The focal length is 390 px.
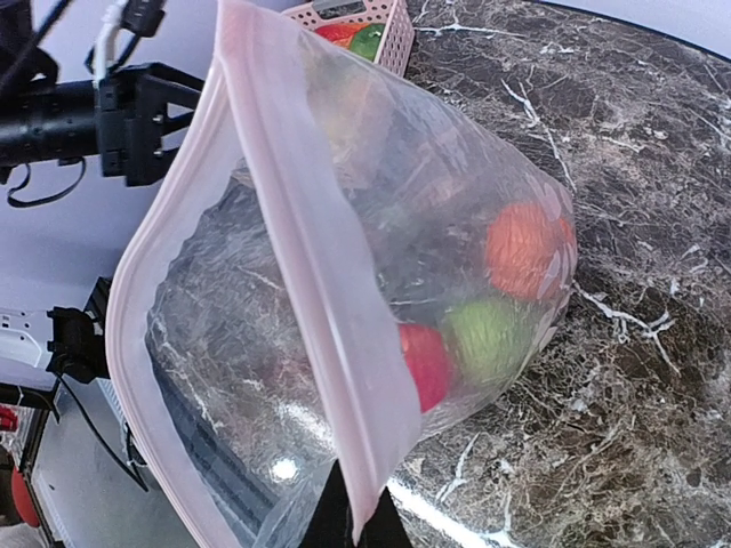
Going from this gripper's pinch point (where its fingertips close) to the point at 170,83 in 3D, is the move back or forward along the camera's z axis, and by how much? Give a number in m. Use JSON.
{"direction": "forward", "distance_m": 0.101}

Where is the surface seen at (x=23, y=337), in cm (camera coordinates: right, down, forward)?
(-40.1, 7.6, 35.1)

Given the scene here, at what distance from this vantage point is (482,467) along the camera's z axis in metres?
0.296

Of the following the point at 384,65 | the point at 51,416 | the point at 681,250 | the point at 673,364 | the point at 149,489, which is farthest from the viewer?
the point at 51,416

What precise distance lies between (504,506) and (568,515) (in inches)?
2.26

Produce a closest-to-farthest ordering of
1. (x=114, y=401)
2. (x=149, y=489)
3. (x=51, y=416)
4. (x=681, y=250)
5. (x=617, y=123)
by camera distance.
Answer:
(x=681, y=250)
(x=617, y=123)
(x=149, y=489)
(x=114, y=401)
(x=51, y=416)

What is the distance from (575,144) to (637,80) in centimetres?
13.2

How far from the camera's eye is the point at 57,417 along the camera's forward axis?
586 mm

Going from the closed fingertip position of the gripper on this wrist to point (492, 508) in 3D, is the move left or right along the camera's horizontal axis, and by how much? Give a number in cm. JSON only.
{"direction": "right", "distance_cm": 11.7}

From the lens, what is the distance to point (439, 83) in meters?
0.438

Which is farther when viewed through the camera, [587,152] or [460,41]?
[460,41]

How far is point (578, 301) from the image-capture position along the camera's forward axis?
0.304 m

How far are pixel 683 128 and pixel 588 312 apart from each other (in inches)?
9.35

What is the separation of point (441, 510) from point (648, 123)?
436mm

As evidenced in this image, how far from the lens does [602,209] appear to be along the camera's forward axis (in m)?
0.315

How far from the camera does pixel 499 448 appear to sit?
0.969 feet

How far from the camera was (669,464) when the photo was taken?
22.5 cm

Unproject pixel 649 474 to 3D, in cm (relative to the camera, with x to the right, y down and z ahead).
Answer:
(24.4, 16.5, 23.1)

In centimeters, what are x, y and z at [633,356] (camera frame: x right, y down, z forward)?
(23.6, 6.9, 26.9)

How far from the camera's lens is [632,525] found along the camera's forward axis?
22.2 centimetres

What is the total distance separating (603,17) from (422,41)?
25.9 centimetres

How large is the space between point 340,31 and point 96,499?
82.6cm

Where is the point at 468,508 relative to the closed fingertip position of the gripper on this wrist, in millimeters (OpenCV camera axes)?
(98, 150, 194)

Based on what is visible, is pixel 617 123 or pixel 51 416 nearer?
pixel 617 123

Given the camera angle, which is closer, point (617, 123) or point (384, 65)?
point (617, 123)

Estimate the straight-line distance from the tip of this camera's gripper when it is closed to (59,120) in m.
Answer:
0.267

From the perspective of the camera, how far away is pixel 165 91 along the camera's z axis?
0.194 m
